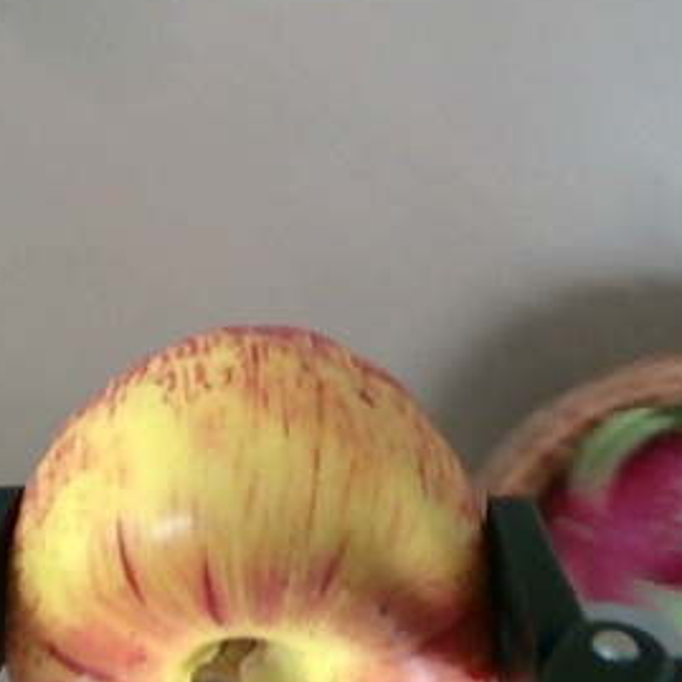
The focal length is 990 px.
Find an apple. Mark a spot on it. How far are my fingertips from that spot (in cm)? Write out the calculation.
Where the fingertips would meet: at (255, 567), depth ≈ 16.4 cm
Apple: at (249, 609), depth ≈ 12.5 cm
Forward = object depth - fingertip depth = 12.5 - 16.4 = -3.9 cm
Right of the fingertips ≈ 0.2 cm
Down from the fingertips ≈ -1.0 cm
Straight-line distance = √(forward² + right² + down²) = √((-3.9)² + 0.2² + (-1.0)²) = 4.0 cm
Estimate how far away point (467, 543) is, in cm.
13.7
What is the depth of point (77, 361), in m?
0.52
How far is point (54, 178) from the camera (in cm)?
49.7
